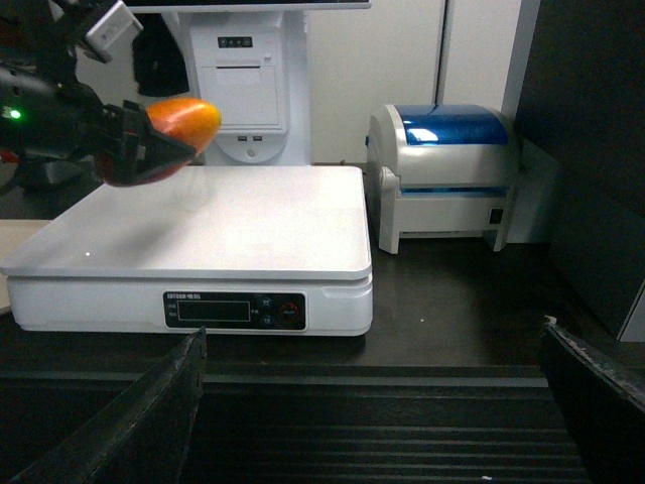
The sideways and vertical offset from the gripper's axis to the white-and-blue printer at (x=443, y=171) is 12.4 cm to the right and 9.4 cm down.
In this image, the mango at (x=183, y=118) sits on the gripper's left.
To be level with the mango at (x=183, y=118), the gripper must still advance 29.2 cm.
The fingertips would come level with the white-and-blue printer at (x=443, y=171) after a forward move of 40.3 cm.
